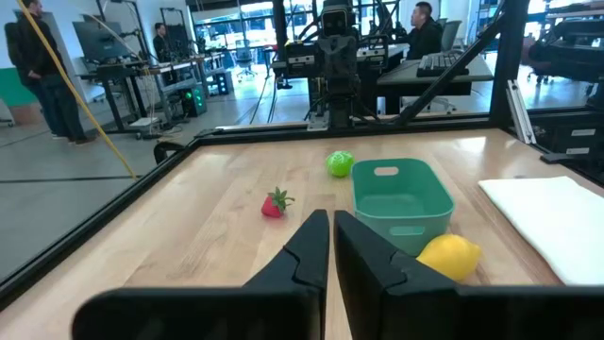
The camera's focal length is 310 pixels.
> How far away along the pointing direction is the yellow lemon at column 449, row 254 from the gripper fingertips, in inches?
5.5 inches.
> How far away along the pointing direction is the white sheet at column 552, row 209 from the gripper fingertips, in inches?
9.3 inches.
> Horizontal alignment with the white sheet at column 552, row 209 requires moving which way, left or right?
The white sheet at column 552, row 209? right.
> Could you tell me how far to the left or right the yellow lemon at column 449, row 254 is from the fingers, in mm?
Roughly 122 millimeters right.
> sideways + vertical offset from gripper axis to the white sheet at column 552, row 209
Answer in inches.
Go 11.5 inches right and 4.4 inches down.
